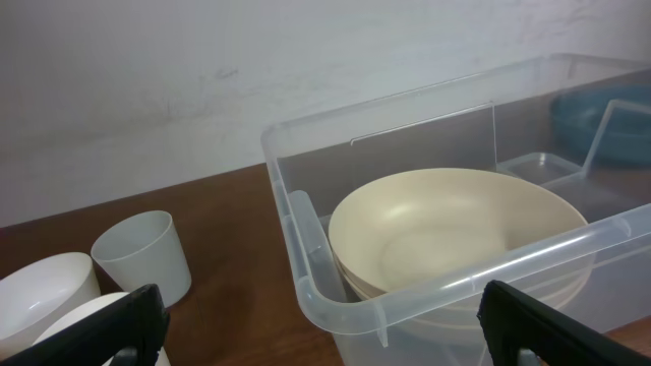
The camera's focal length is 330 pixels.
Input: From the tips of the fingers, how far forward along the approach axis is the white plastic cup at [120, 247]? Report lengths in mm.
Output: 202 millimetres
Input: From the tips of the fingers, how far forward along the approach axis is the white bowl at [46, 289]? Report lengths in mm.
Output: 207 millimetres
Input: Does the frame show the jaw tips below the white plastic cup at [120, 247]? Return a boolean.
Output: true
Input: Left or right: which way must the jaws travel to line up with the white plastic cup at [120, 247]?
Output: left
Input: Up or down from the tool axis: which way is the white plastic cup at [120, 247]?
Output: down
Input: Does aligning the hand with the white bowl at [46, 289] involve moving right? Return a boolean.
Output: false
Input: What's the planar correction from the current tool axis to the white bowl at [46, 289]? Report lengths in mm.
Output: left 317 millimetres and down 197 millimetres
